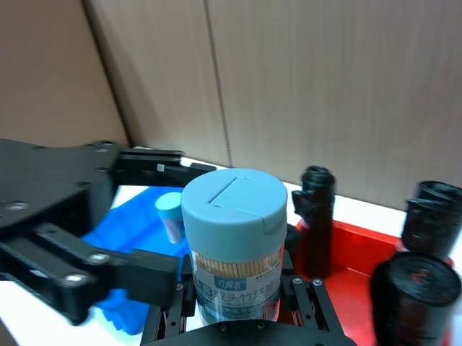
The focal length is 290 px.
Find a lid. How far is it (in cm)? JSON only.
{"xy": [234, 218], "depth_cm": 10.6}
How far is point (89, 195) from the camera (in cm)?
13.0
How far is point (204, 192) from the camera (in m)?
0.122
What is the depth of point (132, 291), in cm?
11.3
